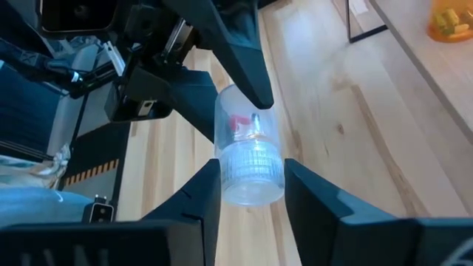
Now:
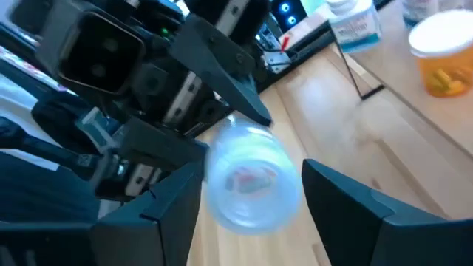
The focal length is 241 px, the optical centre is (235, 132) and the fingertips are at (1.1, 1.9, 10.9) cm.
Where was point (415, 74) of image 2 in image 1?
[422, 11]
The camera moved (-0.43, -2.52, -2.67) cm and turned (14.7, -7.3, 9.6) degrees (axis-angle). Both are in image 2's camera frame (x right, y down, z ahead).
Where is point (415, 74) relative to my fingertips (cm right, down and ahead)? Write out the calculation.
Same point in image 1: (422, 11)
Lens distortion: small
With the camera's turn undone = (422, 11) rotated by (-14.7, 7.3, -9.6) degrees = (433, 42)
Disparity in y = 42 − 74 = -32 px
Pixels from centre = 42 − 132 = -90 px
Depth = (focal length × move down − pixels from centre × move ahead) ÷ disparity = (241 × (-2.52) − (-90) × (-2.67)) ÷ (-32) = (-607.32 − 240.3) ÷ (-32) = -847.62 ÷ (-32) = 26.5 cm
Right of the camera ≈ 20.1 cm
Down from the camera ≈ -6.4 cm
From the fingertips = (right, down, depth) − fingertips = (20.1, -6.4, 26.5) − (1.1, 1.9, 10.9) = (19.0, -8.3, 15.6) cm
Between the fingers? no
